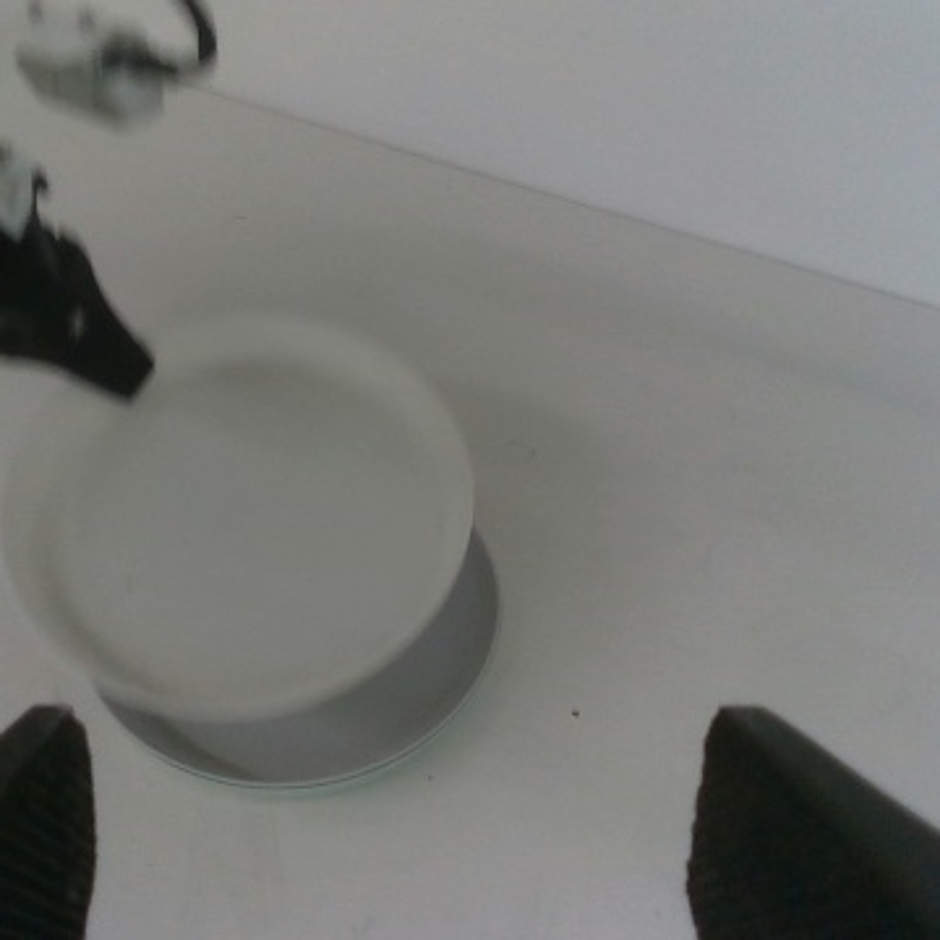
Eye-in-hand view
### Estimate the distance between the fingertips and the grey-blue bowl seen at x=453, y=651. Reply in plain English.
That's about 403 millimeters.

### Estimate the distance between the fingertips and the white bowl seen at x=257, y=523. Reply in plain English.
That's about 376 millimeters.

